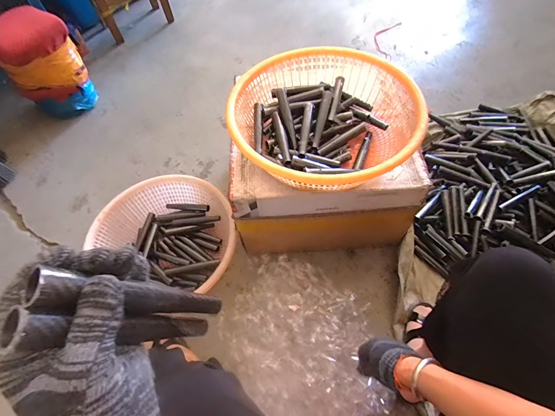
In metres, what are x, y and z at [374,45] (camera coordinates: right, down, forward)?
(0.443, -0.748, 1.401)

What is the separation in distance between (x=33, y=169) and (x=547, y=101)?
73.99 inches

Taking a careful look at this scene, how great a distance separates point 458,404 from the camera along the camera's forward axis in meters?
0.362

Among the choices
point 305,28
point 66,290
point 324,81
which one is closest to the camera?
point 66,290

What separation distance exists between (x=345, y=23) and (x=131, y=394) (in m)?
1.778

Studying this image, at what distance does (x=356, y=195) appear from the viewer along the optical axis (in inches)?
26.67

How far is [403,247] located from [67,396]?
819 mm

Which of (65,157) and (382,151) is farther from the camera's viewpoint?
(65,157)

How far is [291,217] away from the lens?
2.394ft

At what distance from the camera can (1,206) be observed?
103.8 centimetres

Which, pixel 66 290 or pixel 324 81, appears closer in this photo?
pixel 66 290

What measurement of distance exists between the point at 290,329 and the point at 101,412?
1.970 feet

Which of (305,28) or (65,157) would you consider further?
(305,28)

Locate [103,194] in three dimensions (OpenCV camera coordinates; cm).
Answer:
(-59.3, -4.5, 104.2)

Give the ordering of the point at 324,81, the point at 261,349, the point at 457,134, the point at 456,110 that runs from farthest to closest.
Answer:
the point at 456,110
the point at 457,134
the point at 324,81
the point at 261,349

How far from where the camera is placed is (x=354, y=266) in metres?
0.894

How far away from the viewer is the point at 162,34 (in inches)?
61.72

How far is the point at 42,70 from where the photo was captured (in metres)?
1.066

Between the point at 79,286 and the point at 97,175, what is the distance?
1.027 meters

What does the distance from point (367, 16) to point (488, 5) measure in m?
0.569

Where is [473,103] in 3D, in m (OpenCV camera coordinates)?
(0.747, -0.399, 1.164)

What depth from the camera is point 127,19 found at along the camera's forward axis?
159.2cm

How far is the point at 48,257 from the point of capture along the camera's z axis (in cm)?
19.6
